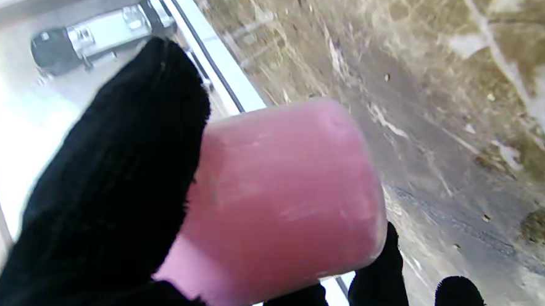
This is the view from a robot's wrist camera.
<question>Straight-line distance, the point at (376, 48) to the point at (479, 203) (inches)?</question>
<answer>about 3.5 inches</answer>
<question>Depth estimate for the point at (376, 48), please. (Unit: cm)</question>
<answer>about 16.7 centimeters</answer>
